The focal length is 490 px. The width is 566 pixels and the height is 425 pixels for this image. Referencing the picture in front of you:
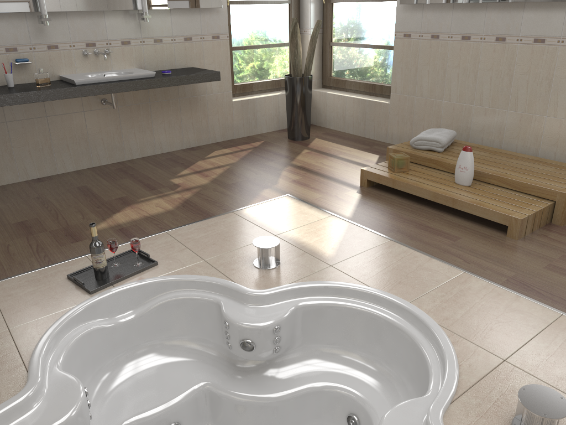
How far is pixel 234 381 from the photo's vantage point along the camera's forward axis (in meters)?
2.42

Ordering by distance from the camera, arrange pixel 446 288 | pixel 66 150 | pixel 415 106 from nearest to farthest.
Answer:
pixel 446 288 < pixel 66 150 < pixel 415 106

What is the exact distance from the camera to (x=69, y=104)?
13.6ft

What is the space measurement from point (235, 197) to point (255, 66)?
2296 millimetres

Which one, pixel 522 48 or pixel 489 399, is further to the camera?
pixel 522 48

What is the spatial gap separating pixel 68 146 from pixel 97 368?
8.10 ft

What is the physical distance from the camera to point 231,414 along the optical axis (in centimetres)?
237

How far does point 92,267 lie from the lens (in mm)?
2685

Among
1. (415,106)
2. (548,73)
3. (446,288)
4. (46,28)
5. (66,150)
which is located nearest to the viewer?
(446,288)

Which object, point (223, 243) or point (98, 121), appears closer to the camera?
point (223, 243)

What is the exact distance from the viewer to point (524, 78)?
12.3 ft

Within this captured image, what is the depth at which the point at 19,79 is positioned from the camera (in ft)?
12.7

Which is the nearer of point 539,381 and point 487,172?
point 539,381

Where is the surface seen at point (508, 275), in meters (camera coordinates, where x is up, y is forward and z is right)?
(-0.33, 2.54, 1.17)

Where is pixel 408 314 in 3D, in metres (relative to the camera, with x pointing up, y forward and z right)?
(-0.47, 2.26, 0.58)

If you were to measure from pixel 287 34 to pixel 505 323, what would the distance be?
4.28 meters

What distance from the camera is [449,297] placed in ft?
7.74

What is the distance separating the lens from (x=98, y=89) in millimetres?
3765

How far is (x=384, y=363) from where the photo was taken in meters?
2.39

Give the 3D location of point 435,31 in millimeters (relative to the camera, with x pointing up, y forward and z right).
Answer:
(1570, 4252, 1326)

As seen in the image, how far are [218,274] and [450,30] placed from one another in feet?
9.80

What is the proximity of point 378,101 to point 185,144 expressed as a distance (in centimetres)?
200

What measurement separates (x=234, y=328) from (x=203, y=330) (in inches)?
13.3
